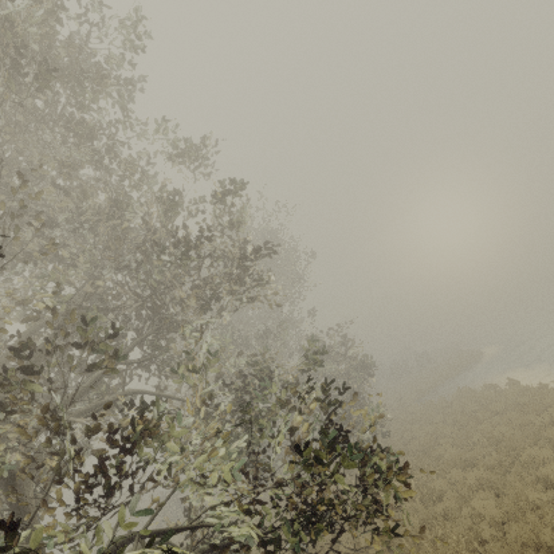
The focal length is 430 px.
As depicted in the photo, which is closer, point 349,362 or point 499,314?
point 349,362

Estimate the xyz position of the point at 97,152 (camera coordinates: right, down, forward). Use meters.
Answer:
(-3.94, -2.71, 9.18)

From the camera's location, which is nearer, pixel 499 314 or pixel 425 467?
pixel 425 467

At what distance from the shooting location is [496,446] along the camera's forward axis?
1497 cm

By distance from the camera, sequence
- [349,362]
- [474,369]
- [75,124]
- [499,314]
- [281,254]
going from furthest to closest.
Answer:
[499,314], [474,369], [281,254], [349,362], [75,124]

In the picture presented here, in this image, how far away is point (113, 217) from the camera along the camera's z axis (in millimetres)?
8933

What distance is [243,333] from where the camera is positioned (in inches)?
978

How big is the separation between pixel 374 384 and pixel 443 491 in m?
33.1

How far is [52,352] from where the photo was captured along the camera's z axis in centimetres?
537

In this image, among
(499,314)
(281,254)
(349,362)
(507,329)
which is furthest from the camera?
(499,314)

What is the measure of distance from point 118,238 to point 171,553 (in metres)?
6.78

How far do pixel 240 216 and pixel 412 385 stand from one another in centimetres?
3177

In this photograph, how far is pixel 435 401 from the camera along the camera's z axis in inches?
1152

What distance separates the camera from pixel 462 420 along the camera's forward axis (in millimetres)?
19453

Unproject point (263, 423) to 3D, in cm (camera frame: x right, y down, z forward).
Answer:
(-23, 233, 683)

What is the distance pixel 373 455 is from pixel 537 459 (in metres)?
7.55

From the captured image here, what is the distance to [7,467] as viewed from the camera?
17.2ft

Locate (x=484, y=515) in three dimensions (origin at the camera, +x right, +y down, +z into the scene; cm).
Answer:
(509, 589, 1081)

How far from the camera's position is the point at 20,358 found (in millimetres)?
5146

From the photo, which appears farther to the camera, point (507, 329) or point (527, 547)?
point (507, 329)

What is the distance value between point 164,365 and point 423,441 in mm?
13103

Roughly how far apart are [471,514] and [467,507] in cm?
19

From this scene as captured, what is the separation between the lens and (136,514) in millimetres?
3398
